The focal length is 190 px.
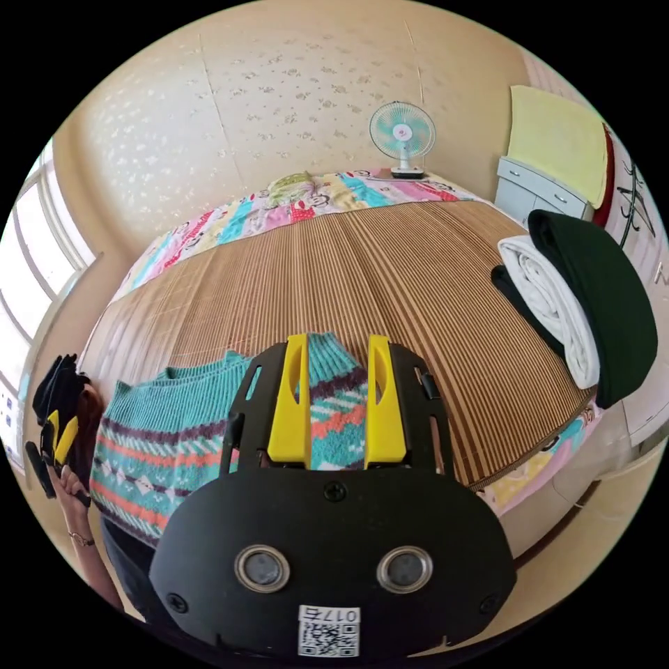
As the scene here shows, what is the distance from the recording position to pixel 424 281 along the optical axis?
38.7 cm

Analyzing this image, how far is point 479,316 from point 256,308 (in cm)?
46.9

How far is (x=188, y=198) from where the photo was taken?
93.7 centimetres

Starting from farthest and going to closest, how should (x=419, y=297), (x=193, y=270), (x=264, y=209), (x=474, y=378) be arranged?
1. (x=264, y=209)
2. (x=193, y=270)
3. (x=419, y=297)
4. (x=474, y=378)

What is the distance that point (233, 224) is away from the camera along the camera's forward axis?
0.776 m

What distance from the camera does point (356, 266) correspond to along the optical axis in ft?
1.449

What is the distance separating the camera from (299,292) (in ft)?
1.380

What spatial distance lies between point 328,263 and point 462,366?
37.7 centimetres

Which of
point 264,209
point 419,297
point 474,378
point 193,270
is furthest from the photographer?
point 264,209

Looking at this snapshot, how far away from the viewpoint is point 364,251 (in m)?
0.474

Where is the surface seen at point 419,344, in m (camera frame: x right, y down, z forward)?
(0.142, 0.003, 0.311)

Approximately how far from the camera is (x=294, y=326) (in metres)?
0.367

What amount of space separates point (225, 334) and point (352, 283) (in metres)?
0.300

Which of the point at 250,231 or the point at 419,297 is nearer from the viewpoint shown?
the point at 419,297

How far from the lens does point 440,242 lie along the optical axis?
45.9 cm

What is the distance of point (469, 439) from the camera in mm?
216

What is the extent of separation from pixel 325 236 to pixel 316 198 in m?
0.435

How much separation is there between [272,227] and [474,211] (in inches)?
32.09

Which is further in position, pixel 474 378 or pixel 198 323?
pixel 198 323

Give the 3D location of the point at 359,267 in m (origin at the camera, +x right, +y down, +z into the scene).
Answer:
(0.055, -0.176, 0.438)

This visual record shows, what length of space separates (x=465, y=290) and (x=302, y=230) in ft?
1.749

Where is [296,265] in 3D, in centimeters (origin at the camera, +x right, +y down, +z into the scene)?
(-10.3, -20.1, 48.1)

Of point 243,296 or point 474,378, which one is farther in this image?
point 243,296
